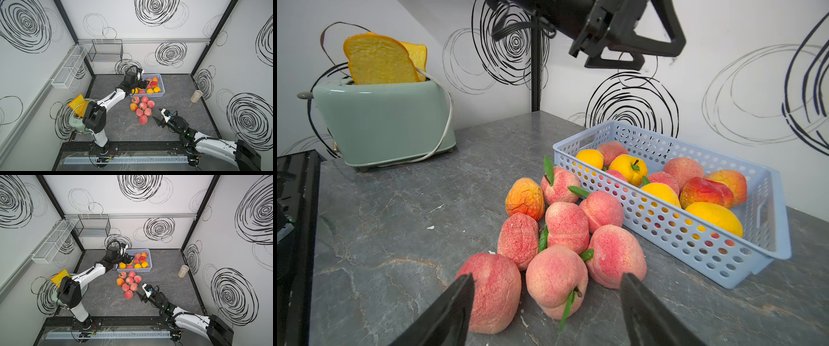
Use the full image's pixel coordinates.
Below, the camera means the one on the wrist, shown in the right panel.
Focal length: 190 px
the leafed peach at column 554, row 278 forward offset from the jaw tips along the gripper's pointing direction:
2.6 inches.
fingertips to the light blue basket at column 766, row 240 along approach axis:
4.9 inches.
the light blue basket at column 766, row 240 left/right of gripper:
Right.
